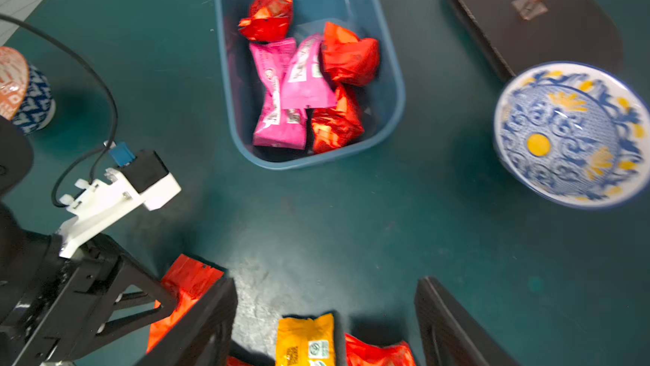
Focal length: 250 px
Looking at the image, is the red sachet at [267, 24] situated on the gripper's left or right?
left
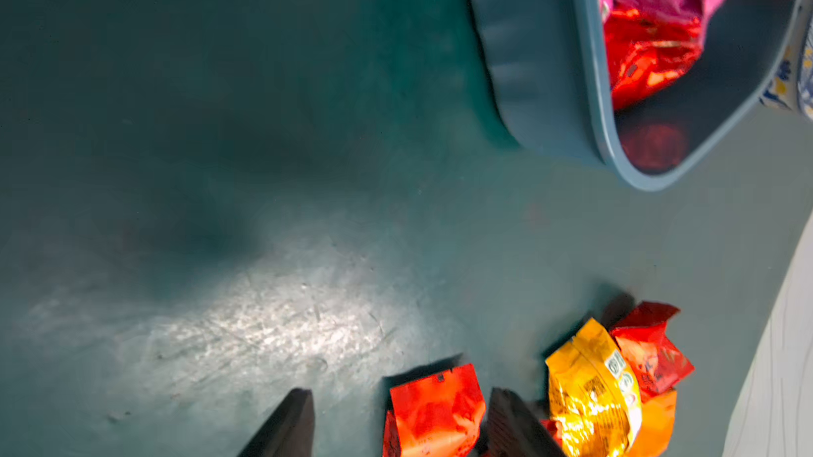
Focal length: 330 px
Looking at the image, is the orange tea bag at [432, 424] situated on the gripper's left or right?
right
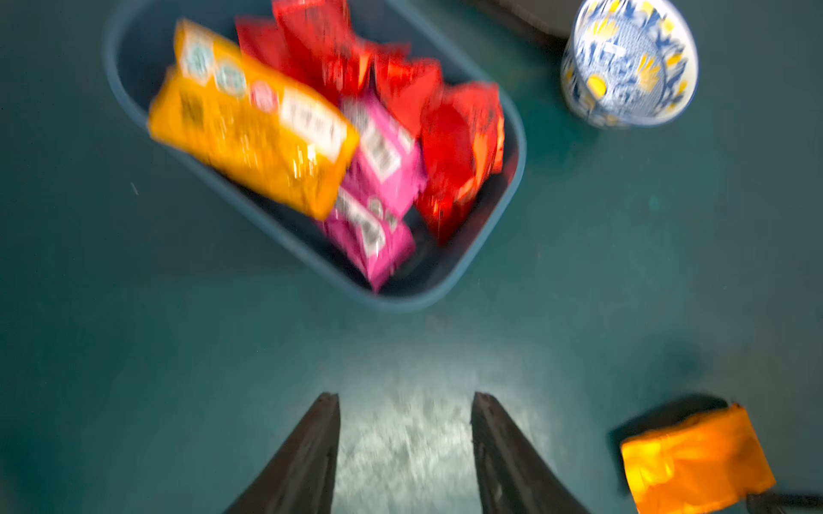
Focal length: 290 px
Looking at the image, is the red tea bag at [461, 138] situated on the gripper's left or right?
right
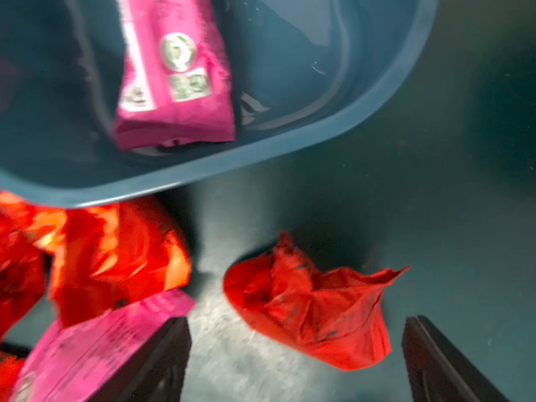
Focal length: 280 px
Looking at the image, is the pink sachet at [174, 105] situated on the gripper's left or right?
left
